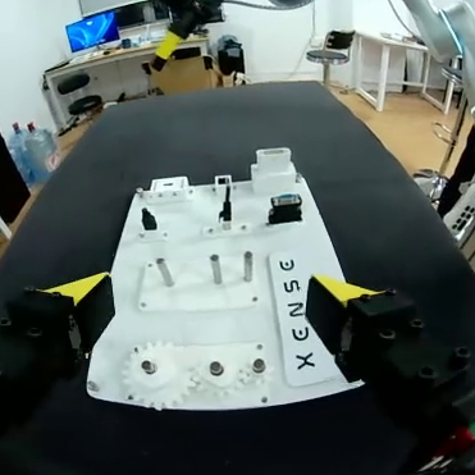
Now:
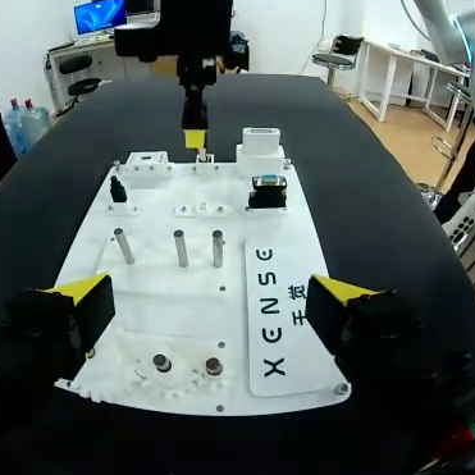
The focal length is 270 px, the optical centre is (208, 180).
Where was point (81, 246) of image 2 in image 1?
[119, 274]
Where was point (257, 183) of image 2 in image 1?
[276, 203]
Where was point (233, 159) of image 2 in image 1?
[248, 177]
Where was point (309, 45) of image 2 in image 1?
[301, 42]
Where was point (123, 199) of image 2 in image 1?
[153, 226]
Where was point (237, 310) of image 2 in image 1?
[269, 316]
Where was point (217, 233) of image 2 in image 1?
[247, 254]
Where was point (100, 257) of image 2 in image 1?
[141, 283]
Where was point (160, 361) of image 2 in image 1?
[215, 367]
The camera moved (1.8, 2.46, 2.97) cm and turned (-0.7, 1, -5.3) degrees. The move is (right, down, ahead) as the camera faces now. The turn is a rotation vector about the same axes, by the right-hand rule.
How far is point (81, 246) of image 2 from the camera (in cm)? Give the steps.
Match in image 1: (119, 274)
Lens distortion: too large to triangulate
Depth by eye ≈ 25.2 cm
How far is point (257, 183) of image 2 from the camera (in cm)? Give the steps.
Match in image 1: (276, 203)
Lens distortion: small
Corrected for the turn = (276, 203) rotated by (0.7, -1, 5.3) degrees = (269, 206)
Shift in y = 206 − 183 = 23 px
Pixels from centre = 206 − 180 = 26 px
Depth = (focal length × move down − pixels from centre × move ahead) / shift = (270 × 2.46 − 26 × 2.97) / 23 = (664.2 − 77.22) / 23 = 586.98 / 23 = 25.5 cm
